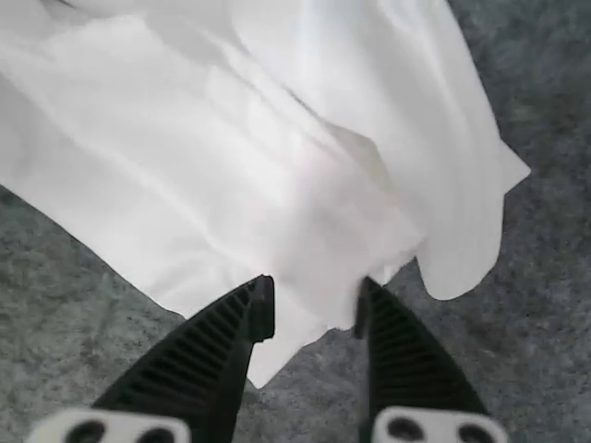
- Which object has the greater depth, the point at (516,90) or the point at (290,379)? Answer in JSON.
- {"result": "point at (290,379)"}
- Which object has the greater depth, the point at (539,281) or the point at (537,41)? Answer in JSON.
- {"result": "point at (539,281)"}
- Which object has the greater depth, the point at (517,304) or the point at (505,145)? Answer in JSON.
- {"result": "point at (517,304)"}
- Roughly how far is the point at (537,41) from the point at (539,281) in the actual scene (cm)? Round it. Answer in JSON.
- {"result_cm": 9}
